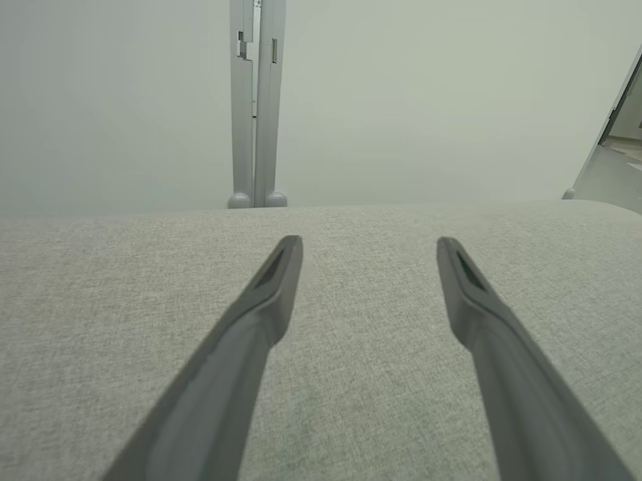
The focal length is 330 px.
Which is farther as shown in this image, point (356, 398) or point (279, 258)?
point (356, 398)

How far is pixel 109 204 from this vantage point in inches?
21.99

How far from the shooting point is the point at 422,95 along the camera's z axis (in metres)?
0.62

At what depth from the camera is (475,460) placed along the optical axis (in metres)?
0.12

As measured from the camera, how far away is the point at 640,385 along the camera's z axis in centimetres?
16.0

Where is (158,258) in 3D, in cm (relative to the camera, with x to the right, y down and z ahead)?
(-10.4, 1.1, 22.2)

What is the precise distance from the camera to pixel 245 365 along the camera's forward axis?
70 mm

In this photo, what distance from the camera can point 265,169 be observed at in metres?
0.61

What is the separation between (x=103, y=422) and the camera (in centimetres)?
13.0

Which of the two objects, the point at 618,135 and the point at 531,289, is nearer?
the point at 531,289

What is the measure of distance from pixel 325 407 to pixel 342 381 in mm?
15

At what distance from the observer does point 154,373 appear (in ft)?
0.49

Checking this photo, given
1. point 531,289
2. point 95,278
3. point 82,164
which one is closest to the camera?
point 95,278

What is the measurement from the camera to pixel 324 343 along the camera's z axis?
0.17 m

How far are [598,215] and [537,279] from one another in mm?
285

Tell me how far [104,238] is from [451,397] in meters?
0.24

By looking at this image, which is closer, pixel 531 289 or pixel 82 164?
pixel 531 289

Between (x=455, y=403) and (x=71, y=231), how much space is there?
26.9 cm

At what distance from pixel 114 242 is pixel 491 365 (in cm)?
24.5

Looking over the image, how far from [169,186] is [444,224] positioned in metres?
0.46

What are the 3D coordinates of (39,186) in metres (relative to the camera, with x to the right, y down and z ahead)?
(-0.415, -0.080, 0.514)

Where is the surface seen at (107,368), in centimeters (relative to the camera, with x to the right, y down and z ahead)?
(-9.1, 5.5, 14.9)

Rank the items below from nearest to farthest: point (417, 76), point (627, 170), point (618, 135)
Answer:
point (417, 76)
point (627, 170)
point (618, 135)
